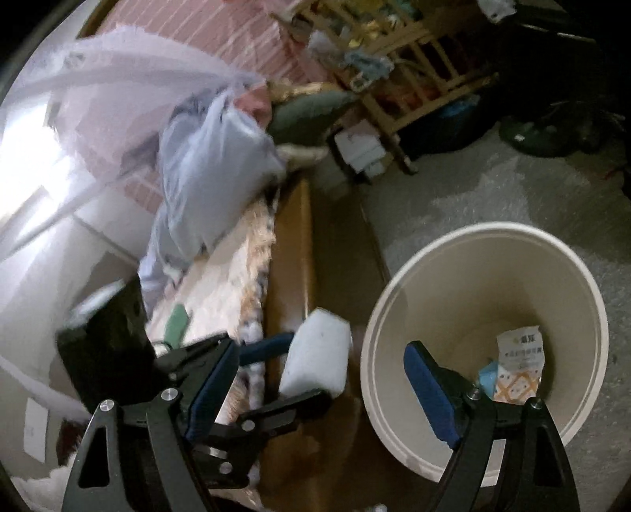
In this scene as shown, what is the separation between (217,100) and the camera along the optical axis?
35.8 centimetres

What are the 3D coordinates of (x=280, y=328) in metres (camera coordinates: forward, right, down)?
(0.243, -0.038, 0.050)

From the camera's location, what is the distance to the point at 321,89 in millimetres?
383

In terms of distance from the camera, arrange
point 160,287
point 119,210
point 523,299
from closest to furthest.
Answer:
point 523,299 → point 160,287 → point 119,210

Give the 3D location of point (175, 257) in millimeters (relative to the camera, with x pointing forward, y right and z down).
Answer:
(665, -442, -69)

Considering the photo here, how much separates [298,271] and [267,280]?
53 millimetres

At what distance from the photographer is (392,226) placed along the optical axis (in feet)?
2.75

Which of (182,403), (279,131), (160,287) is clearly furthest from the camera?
(160,287)

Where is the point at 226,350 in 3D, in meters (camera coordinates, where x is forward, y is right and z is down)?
(0.103, -0.041, 0.033)

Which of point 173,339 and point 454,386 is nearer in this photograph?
point 454,386

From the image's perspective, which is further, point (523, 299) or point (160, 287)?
point (160, 287)

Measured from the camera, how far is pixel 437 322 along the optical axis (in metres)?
0.33

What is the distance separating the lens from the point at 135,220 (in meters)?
1.68

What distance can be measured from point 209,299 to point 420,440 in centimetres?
45.6

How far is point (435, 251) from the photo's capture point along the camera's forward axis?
26.0cm

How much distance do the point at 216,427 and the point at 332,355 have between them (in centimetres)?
7.8

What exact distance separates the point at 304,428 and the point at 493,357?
323 mm

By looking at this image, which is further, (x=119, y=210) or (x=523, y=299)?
(x=119, y=210)

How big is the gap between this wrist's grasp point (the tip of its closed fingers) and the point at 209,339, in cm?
11.4

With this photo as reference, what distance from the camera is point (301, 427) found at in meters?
0.16

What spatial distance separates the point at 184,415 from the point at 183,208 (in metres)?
0.43

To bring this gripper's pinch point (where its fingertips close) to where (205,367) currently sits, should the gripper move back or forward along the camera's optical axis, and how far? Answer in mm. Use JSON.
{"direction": "back", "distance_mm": 41}

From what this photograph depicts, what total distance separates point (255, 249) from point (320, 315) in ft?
0.74

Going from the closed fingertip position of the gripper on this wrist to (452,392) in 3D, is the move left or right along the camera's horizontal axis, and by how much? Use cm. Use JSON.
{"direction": "right", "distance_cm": 4.7}

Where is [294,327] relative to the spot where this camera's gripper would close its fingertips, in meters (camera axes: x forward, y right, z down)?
(0.101, -0.024, 0.010)

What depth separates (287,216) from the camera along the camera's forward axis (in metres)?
0.37

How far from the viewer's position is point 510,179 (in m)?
0.56
